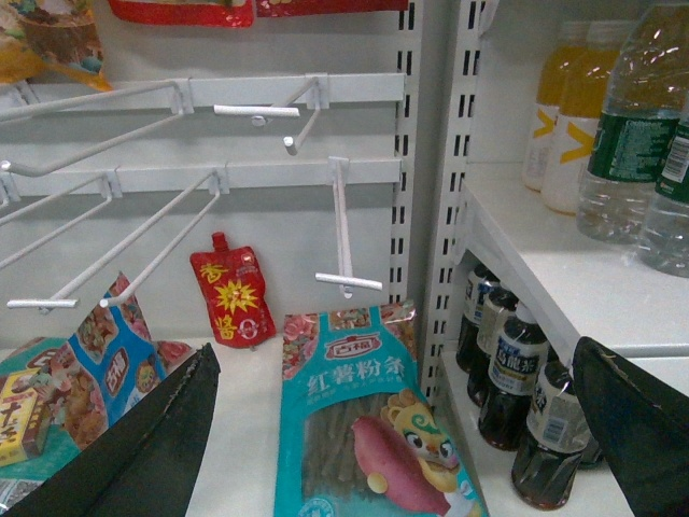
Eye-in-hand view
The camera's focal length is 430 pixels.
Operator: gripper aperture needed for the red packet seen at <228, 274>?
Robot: 0.089 m
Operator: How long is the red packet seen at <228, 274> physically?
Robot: 0.177 m
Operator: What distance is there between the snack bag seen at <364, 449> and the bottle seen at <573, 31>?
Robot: 0.466 m
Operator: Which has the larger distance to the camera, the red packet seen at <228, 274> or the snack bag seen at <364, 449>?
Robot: The red packet
